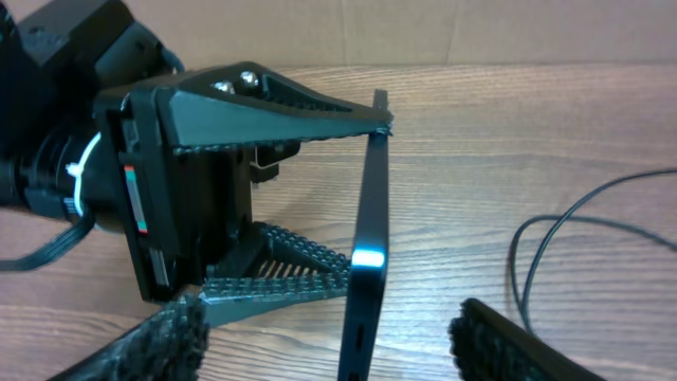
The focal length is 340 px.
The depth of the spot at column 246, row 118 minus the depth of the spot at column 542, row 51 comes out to -34.8 centimetres.
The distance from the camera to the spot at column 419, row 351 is 32.5 centimetres.
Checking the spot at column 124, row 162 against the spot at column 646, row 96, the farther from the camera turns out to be the spot at column 646, row 96.
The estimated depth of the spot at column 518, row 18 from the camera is 42.8 centimetres.
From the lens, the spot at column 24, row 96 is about 14.1 centimetres away.
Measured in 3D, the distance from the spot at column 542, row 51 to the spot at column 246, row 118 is 49.6 centimetres.
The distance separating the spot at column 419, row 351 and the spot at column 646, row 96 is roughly 42.7 centimetres.
